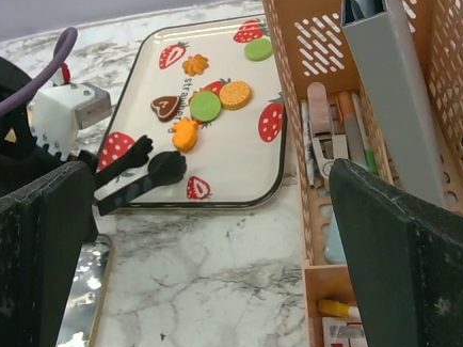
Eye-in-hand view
### Pushing it toward the image centre, which direction does the grey folder go: left or right?
left

### Reading the image line by line, starting at the top like a page of text, which of the grey folder or the green cookie at [206, 106] comes earlier?
the grey folder

### Loading items starting from the right side of the image, is the green cookie at [206, 106] loaded before or after the grey folder?
after

### In a depth visualization where nearer surfaces are drawn brighter, which would appear brighter, the grey folder or the orange fish cookie at [235, 95]?
the grey folder

